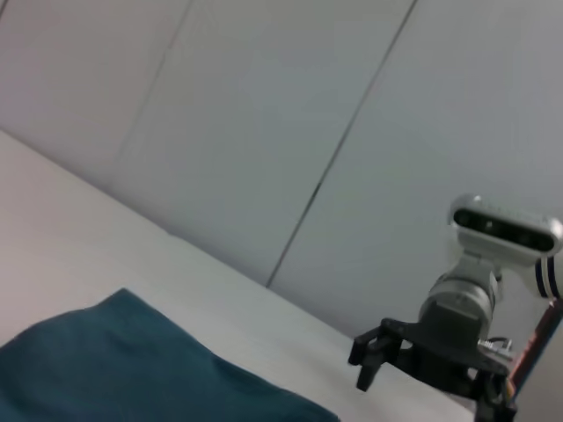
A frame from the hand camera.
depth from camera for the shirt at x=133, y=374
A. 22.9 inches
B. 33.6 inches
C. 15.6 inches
C. 15.6 inches
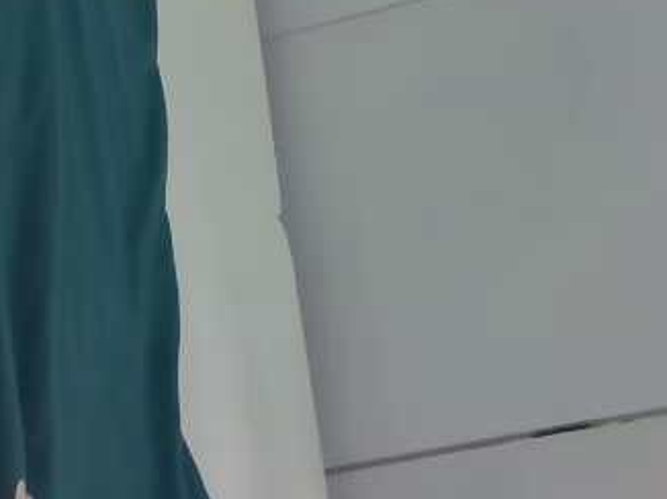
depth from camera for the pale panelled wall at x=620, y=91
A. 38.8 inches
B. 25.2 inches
A. 38.8 inches
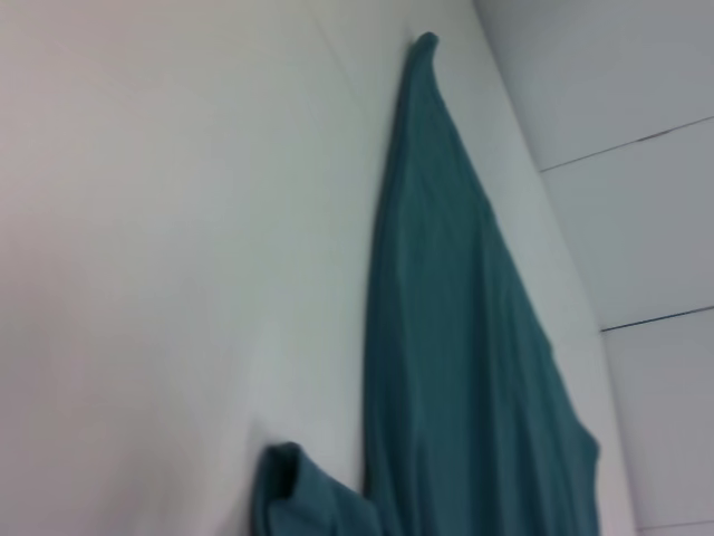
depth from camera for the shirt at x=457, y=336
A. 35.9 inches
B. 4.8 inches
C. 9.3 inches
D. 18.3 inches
D. 18.3 inches
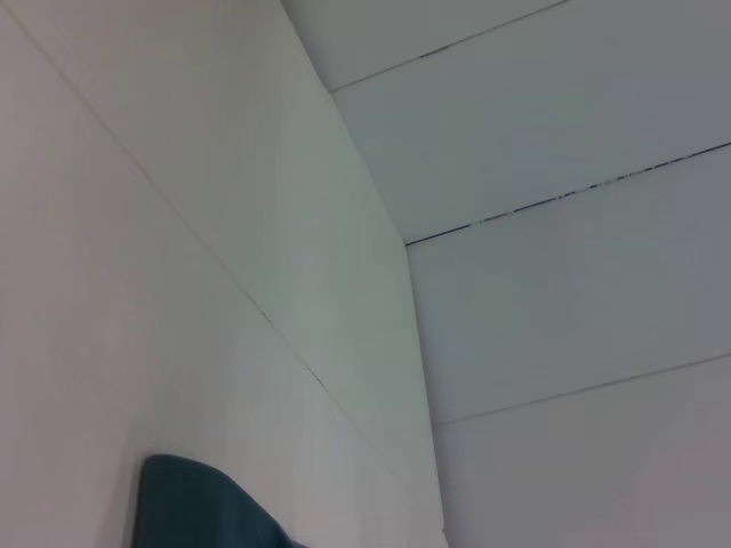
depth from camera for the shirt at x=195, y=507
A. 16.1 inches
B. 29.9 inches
A. 16.1 inches
